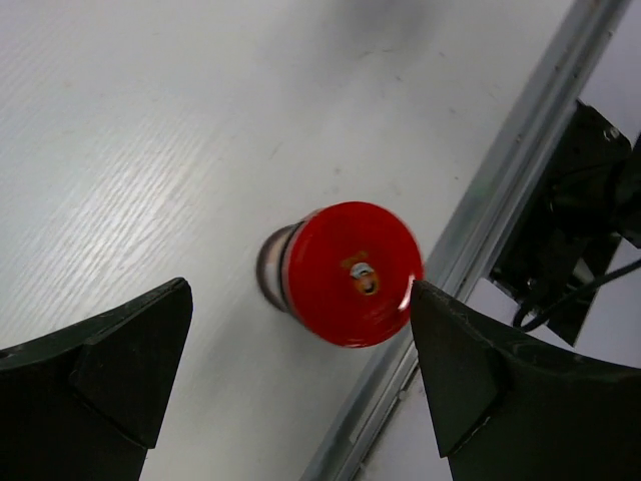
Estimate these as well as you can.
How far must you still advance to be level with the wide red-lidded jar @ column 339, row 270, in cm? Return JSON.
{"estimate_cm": 1.9}
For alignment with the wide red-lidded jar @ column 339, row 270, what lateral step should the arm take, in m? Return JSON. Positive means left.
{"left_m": -0.017}
